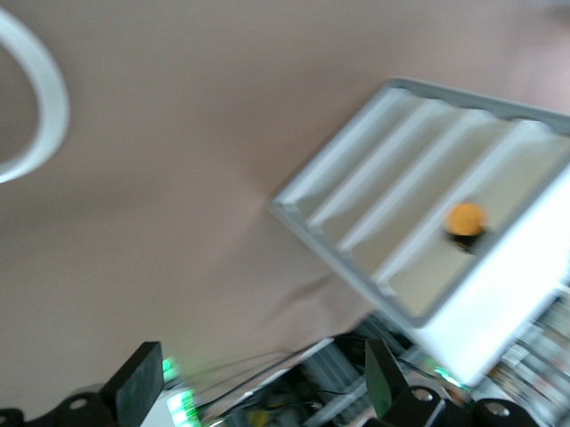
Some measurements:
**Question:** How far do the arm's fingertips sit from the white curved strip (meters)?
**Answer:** Around 0.325 m.

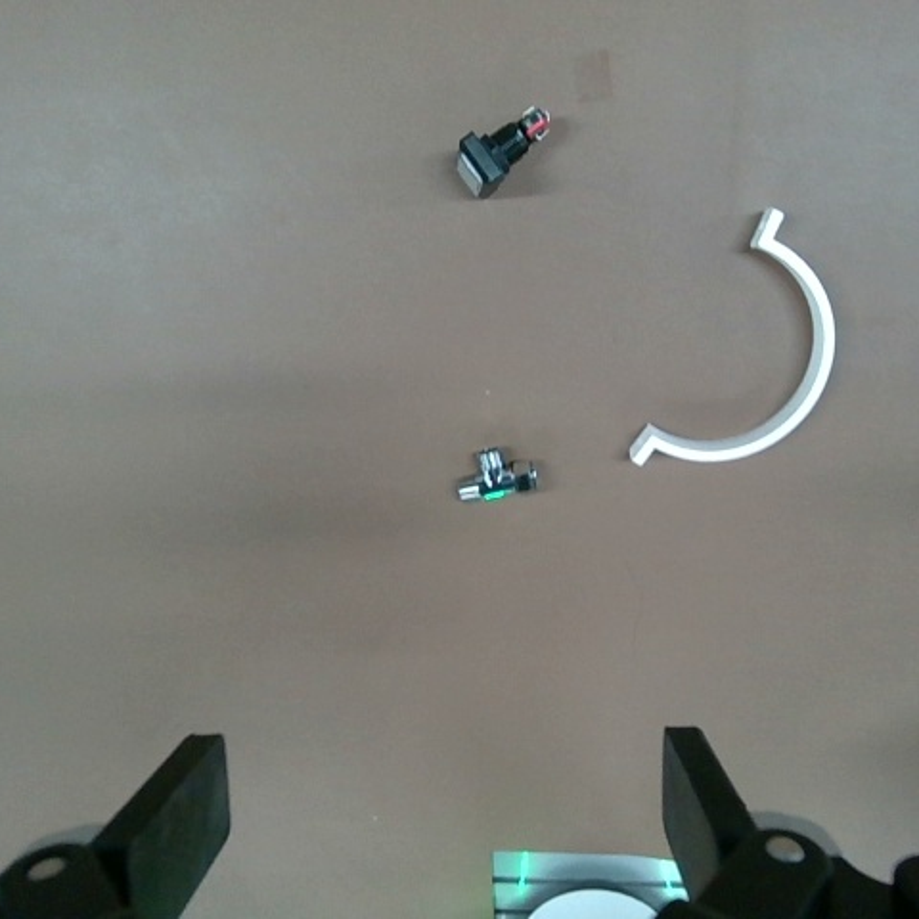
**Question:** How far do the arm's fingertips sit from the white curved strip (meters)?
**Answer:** Around 0.420 m.

